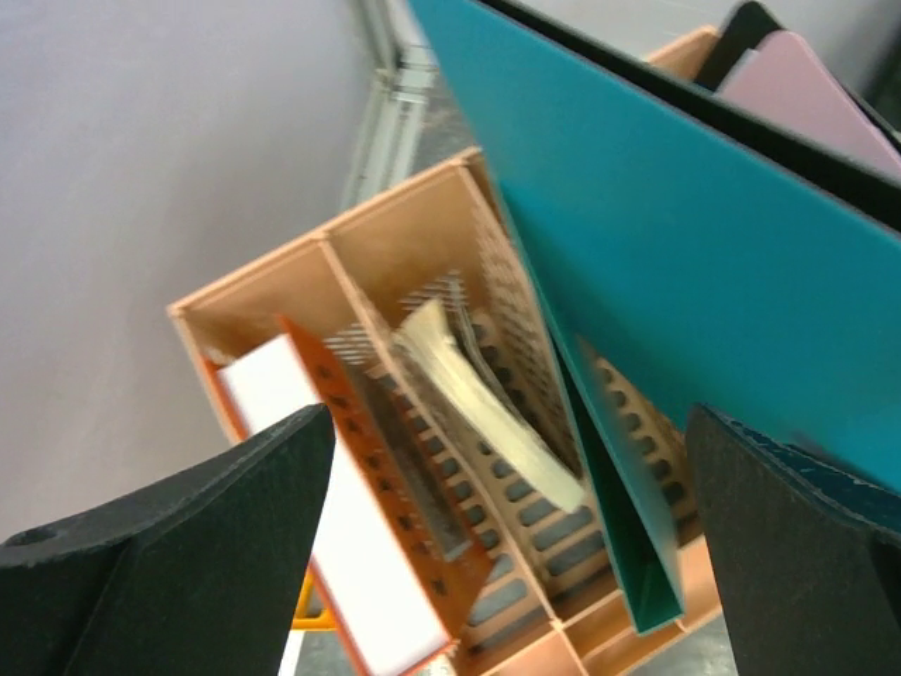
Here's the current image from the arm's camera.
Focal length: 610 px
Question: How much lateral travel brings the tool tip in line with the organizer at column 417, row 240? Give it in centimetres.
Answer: Left by 5.5 centimeters

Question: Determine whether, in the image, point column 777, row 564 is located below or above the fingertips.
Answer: Below

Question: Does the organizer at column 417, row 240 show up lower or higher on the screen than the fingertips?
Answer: Higher

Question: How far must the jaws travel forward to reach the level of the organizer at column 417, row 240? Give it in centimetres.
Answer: About 19.3 centimeters

